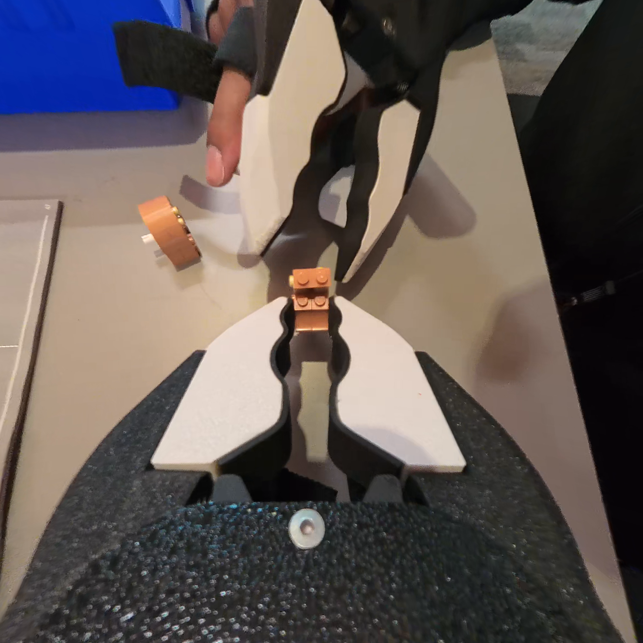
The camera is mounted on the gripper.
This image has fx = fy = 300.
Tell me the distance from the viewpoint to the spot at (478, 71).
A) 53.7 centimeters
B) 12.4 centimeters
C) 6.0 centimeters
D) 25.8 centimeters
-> D
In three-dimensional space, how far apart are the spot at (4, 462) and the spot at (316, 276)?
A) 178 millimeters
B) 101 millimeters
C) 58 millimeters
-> A
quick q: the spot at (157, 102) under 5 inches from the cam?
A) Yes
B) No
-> B
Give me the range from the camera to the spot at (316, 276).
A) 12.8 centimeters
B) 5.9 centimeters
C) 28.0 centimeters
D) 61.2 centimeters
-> A
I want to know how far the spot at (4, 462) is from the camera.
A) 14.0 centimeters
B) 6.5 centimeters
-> A
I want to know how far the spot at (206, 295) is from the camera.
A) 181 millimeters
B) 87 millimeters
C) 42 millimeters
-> A
